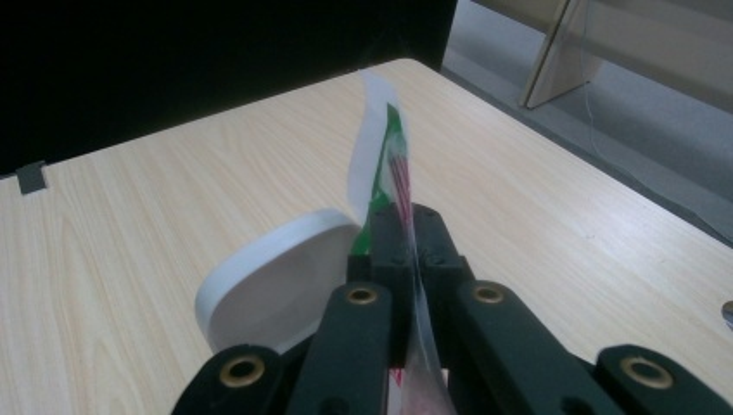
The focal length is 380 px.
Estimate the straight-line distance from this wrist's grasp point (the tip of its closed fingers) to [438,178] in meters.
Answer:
0.323

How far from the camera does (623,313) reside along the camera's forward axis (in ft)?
1.060

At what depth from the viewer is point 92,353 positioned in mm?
273

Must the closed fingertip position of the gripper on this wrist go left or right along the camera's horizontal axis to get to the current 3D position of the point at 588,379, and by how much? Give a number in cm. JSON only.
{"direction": "right", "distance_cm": 2.1}

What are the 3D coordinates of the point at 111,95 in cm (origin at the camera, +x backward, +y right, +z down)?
(-61.9, -42.2, -18.5)

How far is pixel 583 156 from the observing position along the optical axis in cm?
154.1

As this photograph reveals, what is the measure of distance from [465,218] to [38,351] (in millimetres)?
371

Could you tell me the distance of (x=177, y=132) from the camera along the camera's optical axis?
45.1 cm

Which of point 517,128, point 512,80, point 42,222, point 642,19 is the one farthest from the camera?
point 512,80

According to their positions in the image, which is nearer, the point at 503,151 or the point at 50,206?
the point at 50,206

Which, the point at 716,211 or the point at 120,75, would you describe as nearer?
the point at 120,75

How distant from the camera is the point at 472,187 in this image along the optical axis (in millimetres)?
419

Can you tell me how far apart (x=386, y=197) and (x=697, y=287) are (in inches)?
15.12

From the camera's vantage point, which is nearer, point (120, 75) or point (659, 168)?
point (120, 75)

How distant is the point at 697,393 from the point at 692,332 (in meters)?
0.360

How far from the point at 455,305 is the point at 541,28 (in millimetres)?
1804

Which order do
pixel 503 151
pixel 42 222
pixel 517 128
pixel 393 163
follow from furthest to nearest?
pixel 517 128 > pixel 503 151 > pixel 42 222 > pixel 393 163

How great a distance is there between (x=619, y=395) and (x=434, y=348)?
3.2 cm

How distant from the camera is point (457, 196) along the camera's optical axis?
408 mm

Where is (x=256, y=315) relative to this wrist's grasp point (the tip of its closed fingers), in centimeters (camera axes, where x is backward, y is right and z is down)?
(-3.2, -5.1, 3.5)

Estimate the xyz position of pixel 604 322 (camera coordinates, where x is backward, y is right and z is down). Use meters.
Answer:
(-0.316, 0.202, 0.097)

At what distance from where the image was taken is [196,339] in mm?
284

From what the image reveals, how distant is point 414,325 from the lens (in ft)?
0.261

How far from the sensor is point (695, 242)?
0.385 metres

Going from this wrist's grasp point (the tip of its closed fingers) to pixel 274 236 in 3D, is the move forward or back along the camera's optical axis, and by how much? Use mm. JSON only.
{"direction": "forward", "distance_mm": 20}

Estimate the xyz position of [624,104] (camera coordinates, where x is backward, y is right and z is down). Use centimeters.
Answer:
(-183.7, 127.5, -50.7)

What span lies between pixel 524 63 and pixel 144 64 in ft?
6.494
